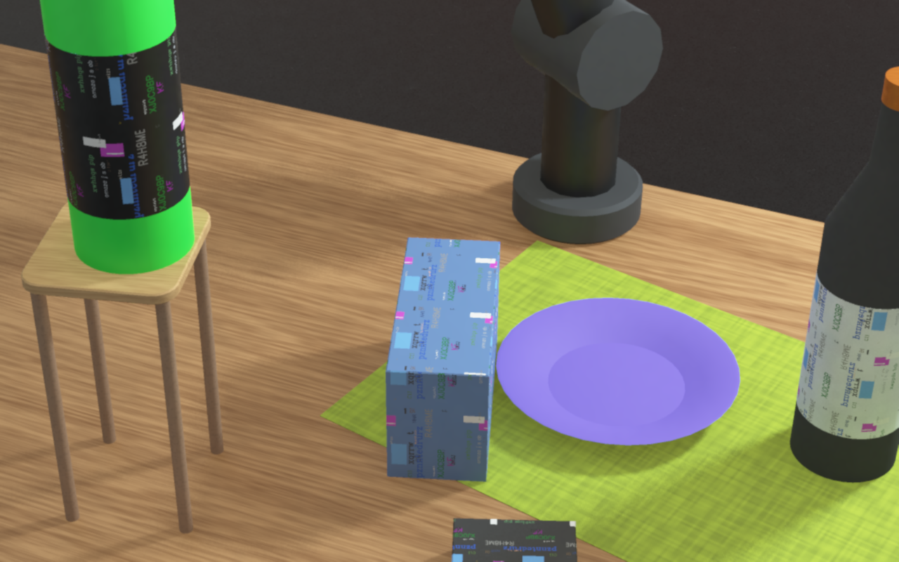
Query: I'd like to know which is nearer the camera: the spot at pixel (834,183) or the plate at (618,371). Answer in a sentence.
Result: The plate at (618,371) is closest.
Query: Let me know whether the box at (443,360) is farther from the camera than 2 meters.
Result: no
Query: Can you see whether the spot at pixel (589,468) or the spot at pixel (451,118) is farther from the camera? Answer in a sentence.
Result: The spot at pixel (451,118) is deeper.
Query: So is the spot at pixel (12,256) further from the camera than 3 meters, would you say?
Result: no
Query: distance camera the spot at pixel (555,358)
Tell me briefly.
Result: Somewhere near 1.30 meters.
